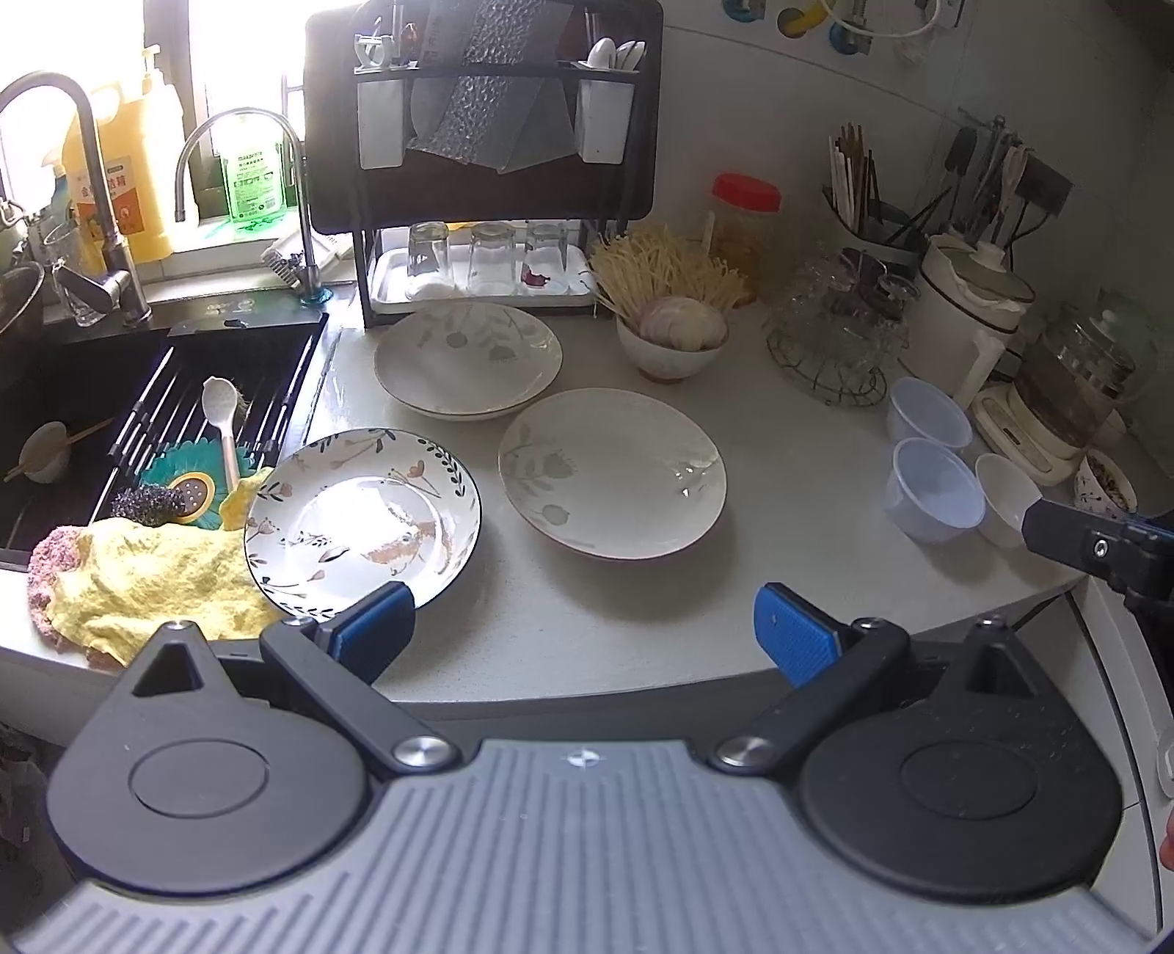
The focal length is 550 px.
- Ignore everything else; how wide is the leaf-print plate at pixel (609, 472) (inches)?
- 7.3 inches.
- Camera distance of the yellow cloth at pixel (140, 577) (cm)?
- 31.3 centimeters.
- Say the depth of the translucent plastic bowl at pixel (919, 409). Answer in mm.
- 587 millimeters.
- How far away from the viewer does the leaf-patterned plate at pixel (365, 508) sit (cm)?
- 40.9 centimeters.
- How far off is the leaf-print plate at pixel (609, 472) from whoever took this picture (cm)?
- 47.1 centimeters.
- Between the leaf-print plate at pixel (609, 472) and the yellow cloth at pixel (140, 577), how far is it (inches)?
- 15.9 inches.
